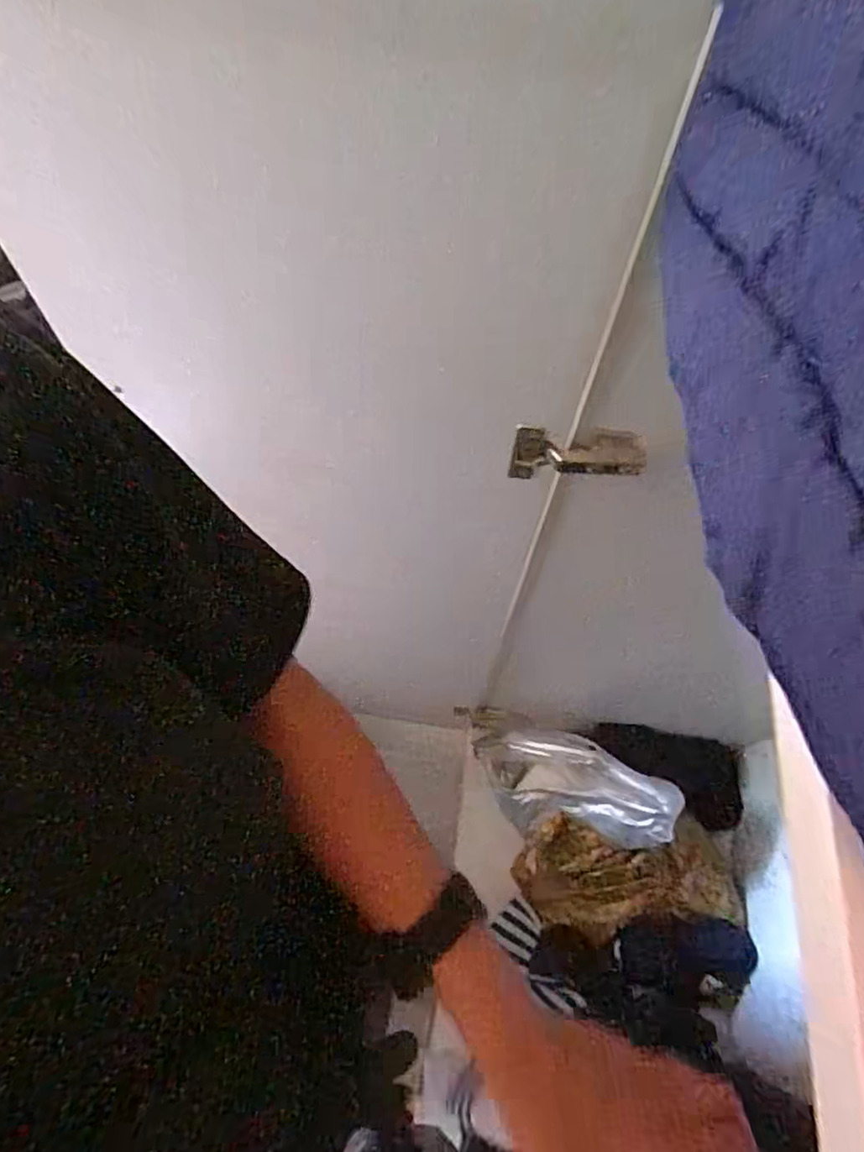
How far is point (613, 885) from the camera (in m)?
0.972
